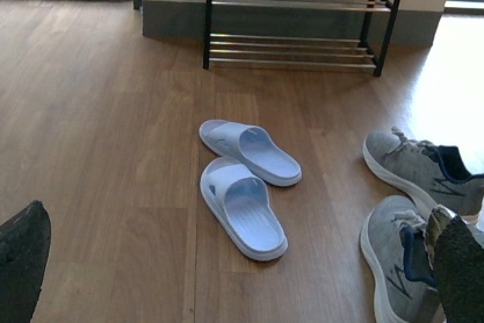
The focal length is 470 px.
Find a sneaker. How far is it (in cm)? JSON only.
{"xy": [428, 171], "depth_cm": 81.5}
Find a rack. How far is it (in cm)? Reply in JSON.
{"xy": [224, 49], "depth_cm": 142.0}
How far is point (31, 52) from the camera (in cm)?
139.0
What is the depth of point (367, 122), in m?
1.076
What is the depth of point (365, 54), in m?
1.414
